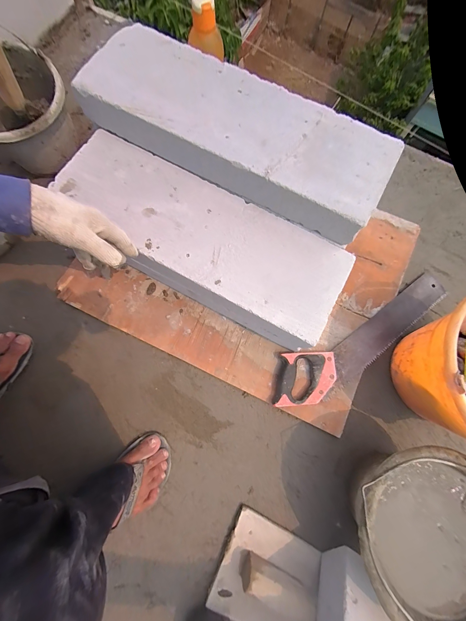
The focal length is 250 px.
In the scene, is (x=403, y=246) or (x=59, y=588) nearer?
(x=59, y=588)

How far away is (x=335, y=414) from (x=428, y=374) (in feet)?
0.64

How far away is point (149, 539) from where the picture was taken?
492 millimetres

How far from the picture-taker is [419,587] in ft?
1.24

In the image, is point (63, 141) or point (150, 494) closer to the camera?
point (150, 494)

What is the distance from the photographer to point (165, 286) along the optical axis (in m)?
0.60

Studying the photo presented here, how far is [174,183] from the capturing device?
1.653ft

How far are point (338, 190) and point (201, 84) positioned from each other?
0.34m

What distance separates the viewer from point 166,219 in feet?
1.58

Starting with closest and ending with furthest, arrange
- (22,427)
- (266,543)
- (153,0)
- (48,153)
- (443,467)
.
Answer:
(443,467) < (266,543) < (22,427) < (48,153) < (153,0)

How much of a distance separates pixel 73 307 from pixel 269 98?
60.3 cm

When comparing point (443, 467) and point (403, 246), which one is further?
point (403, 246)

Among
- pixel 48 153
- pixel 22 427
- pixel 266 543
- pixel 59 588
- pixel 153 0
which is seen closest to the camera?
pixel 59 588

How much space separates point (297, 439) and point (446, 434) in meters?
0.33

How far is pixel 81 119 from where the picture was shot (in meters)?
0.71

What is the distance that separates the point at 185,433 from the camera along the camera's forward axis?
0.54 m

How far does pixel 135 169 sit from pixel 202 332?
36.9 centimetres

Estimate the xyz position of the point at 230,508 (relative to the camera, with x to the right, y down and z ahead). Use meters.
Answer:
(-0.005, 0.403, 0.503)

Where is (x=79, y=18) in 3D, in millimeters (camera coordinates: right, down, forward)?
(-457, -870, 738)

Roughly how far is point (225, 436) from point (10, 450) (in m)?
0.45

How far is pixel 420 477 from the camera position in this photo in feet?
1.35

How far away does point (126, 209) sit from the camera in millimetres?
484

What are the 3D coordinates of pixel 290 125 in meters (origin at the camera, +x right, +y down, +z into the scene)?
(0.104, -0.337, 0.451)
